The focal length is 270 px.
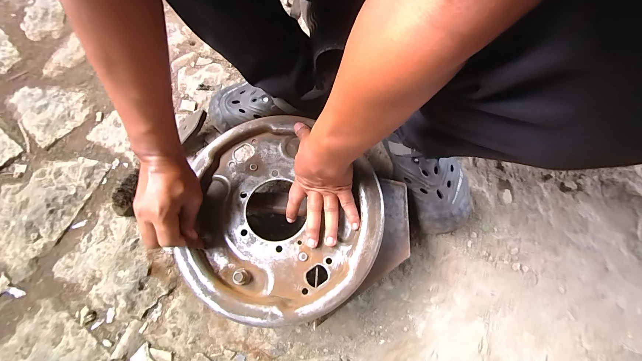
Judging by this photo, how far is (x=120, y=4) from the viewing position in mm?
253

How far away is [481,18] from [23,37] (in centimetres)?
95.1

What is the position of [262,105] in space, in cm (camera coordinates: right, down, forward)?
(-10.6, -13.6, 49.1)

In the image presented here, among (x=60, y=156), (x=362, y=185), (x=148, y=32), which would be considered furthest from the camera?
(x=60, y=156)

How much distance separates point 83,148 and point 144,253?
0.869ft

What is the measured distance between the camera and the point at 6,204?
489 mm

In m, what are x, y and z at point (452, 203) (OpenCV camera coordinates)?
(0.209, 0.037, 0.431)

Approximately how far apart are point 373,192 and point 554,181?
0.379 metres

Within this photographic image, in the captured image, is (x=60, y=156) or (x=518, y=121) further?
(x=60, y=156)

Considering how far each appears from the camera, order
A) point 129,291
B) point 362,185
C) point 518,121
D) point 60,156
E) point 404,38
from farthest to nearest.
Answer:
point 60,156 → point 129,291 → point 362,185 → point 518,121 → point 404,38

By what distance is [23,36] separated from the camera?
0.629 metres

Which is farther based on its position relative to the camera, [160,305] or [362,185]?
[160,305]

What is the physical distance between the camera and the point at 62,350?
413 mm

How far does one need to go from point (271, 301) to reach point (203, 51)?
0.559 m

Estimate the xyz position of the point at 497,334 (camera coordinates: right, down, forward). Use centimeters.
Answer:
(27.7, 24.2, 42.5)

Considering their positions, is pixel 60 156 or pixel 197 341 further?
pixel 60 156

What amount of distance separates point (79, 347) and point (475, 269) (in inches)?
25.28

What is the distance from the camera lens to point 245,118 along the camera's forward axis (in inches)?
19.75

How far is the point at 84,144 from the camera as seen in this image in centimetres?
54.0

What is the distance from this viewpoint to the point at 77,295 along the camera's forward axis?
1.464ft

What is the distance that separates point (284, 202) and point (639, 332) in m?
0.574

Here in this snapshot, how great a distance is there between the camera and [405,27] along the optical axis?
0.140m

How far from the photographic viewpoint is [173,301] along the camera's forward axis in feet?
1.463
